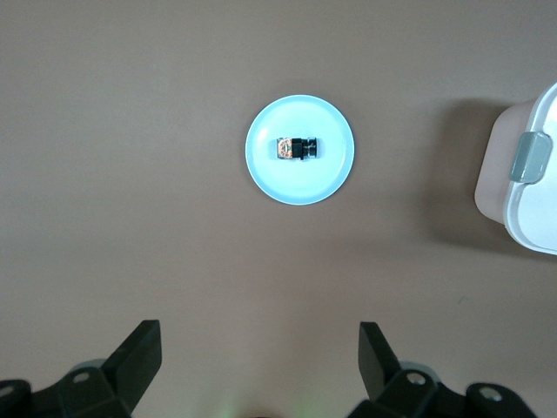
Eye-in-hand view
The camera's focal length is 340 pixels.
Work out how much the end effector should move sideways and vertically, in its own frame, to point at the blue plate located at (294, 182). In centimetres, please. right: 3.3 centimetres and up: 7.7 centimetres
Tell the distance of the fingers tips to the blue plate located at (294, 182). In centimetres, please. 44.9 centimetres
